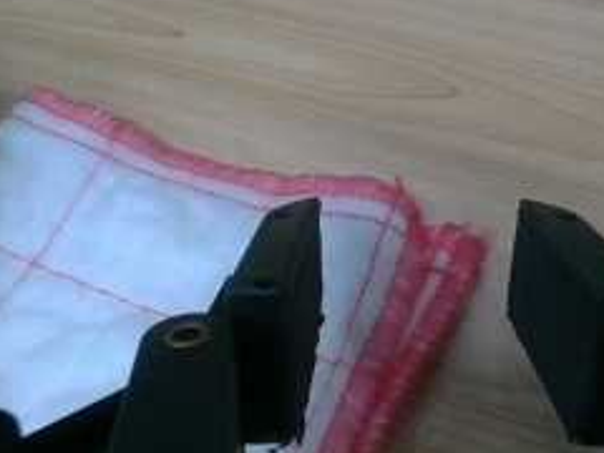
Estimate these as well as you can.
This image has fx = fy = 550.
Work out how far point (562, 33) is from the camera's viewpoint. Answer in inches.
6.1 in
Depth-wise, point (557, 167) or point (174, 358): which comes first?
point (174, 358)
I'd like the distance from the camera to the cloth located at (122, 247). Answer in inches.
5.9 in
So how far away from us is point (557, 190) in this picture in inches?
5.3 in
